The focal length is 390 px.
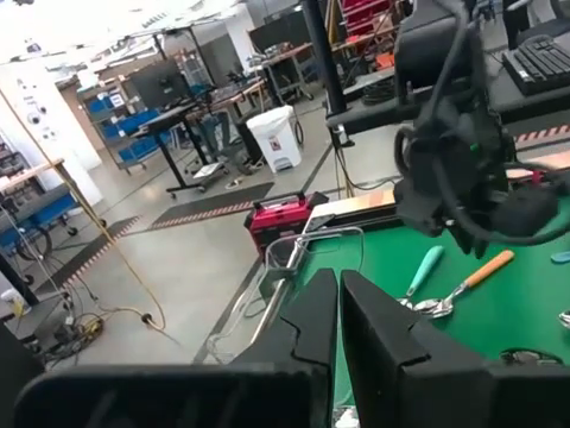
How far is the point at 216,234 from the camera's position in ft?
11.002

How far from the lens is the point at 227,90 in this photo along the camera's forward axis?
5.181m

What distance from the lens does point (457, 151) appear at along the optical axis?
1.093ft

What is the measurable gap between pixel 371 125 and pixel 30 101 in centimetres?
529.6

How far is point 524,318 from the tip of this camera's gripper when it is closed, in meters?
0.456

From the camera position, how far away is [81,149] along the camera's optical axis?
5464mm

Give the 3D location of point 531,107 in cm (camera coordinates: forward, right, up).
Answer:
(90.1, 59.7, 25.8)

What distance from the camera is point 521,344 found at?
42.5cm

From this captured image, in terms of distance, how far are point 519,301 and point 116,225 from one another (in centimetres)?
482.8

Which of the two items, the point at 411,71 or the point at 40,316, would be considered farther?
the point at 40,316

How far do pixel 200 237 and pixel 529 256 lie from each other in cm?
310.3

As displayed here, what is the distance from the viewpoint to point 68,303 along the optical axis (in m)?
3.055

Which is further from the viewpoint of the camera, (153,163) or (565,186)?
(153,163)

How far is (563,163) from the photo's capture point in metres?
0.687

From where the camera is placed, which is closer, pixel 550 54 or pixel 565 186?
pixel 565 186

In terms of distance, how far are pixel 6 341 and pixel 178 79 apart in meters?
3.181

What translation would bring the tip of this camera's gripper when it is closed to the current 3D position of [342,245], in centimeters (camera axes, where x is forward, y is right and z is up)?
(65.5, 10.0, -4.3)

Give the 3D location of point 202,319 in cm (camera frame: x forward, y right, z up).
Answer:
(230.7, -48.9, -62.6)

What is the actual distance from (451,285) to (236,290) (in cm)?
200.7

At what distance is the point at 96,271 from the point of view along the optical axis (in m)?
3.603

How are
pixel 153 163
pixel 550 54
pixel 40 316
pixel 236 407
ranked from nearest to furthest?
1. pixel 236 407
2. pixel 550 54
3. pixel 40 316
4. pixel 153 163

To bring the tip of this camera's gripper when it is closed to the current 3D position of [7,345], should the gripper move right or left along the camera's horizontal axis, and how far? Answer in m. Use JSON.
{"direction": "left", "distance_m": 1.563}

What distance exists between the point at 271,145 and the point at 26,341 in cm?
268.2

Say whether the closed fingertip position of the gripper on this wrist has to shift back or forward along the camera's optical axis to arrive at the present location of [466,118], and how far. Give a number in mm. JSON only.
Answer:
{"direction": "forward", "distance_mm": 225}

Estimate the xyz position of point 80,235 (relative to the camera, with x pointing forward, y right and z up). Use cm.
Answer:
(474.8, -247.7, -26.7)

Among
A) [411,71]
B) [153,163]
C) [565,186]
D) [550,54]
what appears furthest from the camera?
[153,163]

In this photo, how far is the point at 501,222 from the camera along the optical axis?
14.39 inches
